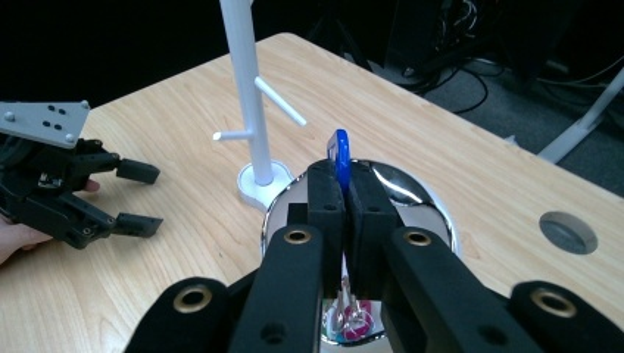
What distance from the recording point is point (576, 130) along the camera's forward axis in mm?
1322

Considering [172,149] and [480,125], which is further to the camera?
[480,125]

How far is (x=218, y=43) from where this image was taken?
1.175 m

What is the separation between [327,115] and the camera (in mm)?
443

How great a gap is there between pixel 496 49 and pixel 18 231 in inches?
81.37

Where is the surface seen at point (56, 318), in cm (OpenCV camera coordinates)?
(-21.6, 12.1, 26.9)

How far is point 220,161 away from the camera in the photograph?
1.276 feet

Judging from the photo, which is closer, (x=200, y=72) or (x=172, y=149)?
(x=172, y=149)

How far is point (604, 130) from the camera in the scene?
1386mm

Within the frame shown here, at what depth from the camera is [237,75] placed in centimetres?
25.1

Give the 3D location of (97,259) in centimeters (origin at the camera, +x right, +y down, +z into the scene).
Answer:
(-20.5, 8.0, 30.5)

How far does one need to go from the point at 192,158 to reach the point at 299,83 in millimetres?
205

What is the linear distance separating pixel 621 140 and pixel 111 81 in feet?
6.510

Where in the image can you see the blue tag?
(339, 156)

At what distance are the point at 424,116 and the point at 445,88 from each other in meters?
1.338

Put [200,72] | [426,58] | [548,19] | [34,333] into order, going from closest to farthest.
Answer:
1. [34,333]
2. [200,72]
3. [548,19]
4. [426,58]

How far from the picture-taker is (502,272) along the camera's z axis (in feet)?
0.933

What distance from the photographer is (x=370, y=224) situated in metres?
0.078
